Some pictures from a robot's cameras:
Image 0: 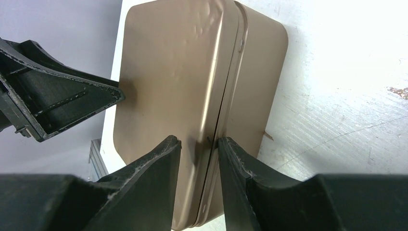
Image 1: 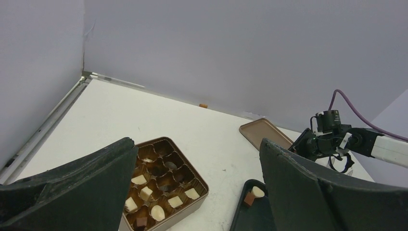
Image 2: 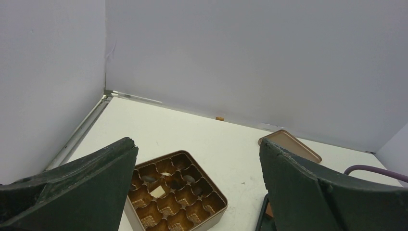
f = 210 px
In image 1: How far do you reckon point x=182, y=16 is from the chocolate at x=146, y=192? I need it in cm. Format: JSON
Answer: {"value_cm": 50.7}
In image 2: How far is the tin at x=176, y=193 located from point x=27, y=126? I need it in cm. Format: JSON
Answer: {"value_cm": 32.3}
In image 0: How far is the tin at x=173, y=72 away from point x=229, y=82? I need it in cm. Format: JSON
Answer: {"value_cm": 4.9}
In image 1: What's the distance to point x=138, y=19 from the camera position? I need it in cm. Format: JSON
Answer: {"value_cm": 62.9}
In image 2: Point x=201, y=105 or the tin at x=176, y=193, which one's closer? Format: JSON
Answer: {"value": "tin at x=176, y=193"}
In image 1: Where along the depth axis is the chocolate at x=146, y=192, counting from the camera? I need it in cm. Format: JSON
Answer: {"value_cm": 41.8}
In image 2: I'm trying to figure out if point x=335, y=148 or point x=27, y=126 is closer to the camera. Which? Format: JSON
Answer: {"value": "point x=27, y=126"}
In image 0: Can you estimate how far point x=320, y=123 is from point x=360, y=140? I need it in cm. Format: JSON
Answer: {"value_cm": 2.6}
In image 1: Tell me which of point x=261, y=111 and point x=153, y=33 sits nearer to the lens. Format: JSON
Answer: {"value": "point x=153, y=33"}
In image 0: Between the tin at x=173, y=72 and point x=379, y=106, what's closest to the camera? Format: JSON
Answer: {"value": "point x=379, y=106"}
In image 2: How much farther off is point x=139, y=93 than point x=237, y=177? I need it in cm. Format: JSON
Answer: {"value_cm": 19.0}
